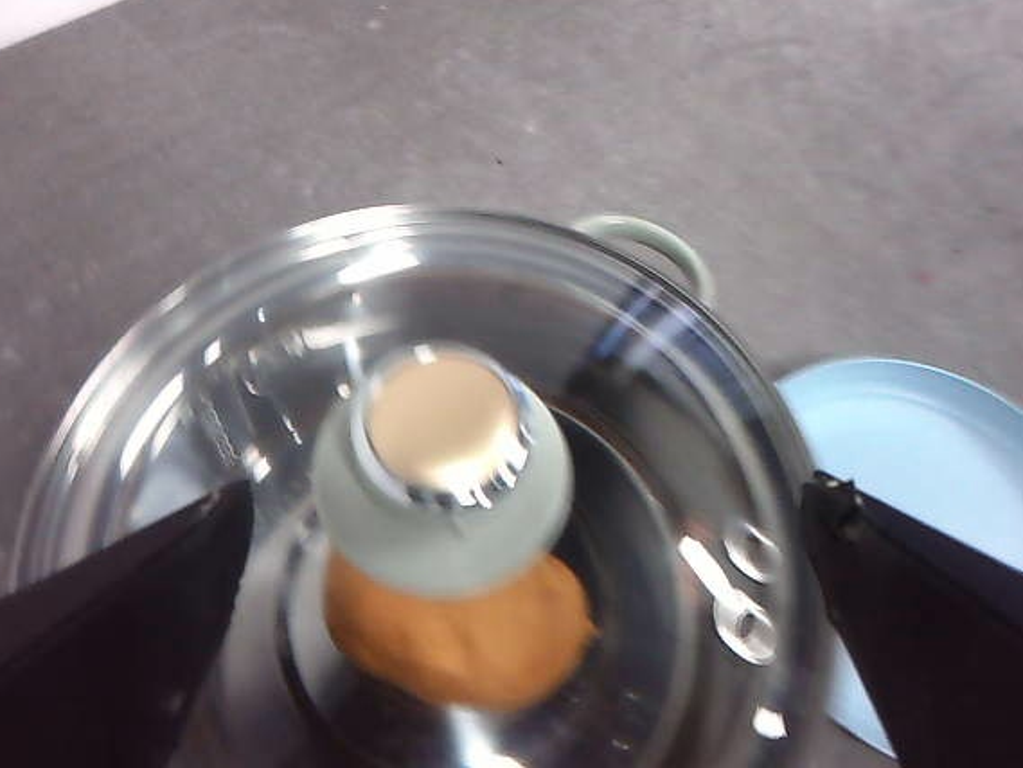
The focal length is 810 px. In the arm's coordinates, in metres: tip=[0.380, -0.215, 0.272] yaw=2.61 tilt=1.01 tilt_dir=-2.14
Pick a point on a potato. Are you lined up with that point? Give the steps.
Potato: pixel (461, 630)
Going straight down, the gripper lands: below the picture
Offset right in the picture ≈ -0.016 m
Offset up in the picture ≈ 0.027 m
Picture right, in the arm's axes = (cos(yaw), sin(yaw)) = (cos(2.61), sin(2.61)) = (-0.862, 0.507)
Picture up, in the arm's axes = (-sin(yaw), cos(yaw)) = (-0.507, -0.862)
Move = offset right × picture right + offset up × picture up = -0.016 × (-0.862, 0.507) + 0.027 × (-0.507, -0.862) = (0.000, -0.031) m
Goal = tip + move = (0.380, -0.215) + (0.000, -0.031) = (0.380, -0.246) m
Length of the move = √(0.000² + (-0.031)²) = 0.031 m
Lined up (within 0.02 m)? 0.031 ≥ 0.02, so no
